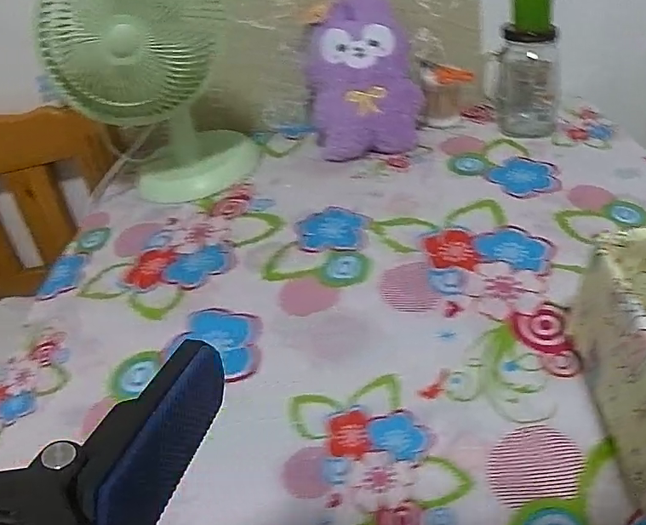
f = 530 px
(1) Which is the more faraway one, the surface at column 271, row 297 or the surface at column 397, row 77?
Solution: surface at column 397, row 77
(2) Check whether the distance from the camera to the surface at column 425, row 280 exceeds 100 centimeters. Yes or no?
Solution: no
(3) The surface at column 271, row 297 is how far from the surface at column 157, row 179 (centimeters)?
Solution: 28.3
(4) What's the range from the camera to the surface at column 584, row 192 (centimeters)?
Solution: 49.7
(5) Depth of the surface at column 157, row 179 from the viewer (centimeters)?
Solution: 63.8
